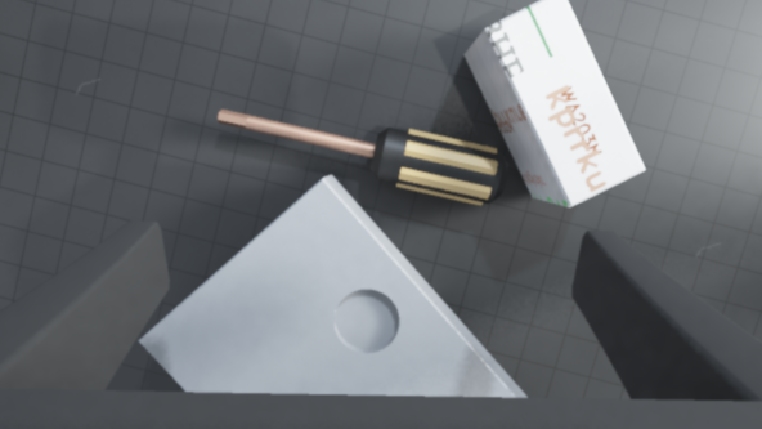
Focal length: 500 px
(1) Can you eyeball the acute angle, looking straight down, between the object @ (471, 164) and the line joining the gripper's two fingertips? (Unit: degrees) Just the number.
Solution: 11
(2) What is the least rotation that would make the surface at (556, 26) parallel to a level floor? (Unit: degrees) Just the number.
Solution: 0
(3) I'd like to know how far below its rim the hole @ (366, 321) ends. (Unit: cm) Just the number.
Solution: 0.4
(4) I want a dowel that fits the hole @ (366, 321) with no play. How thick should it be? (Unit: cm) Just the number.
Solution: 2.1
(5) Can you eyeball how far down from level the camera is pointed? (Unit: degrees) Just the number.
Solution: 83
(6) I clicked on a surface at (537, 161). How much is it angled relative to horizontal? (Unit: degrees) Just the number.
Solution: 90
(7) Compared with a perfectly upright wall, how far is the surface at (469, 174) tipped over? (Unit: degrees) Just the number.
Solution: 82
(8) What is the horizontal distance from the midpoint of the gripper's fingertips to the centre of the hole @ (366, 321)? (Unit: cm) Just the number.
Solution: 2.9
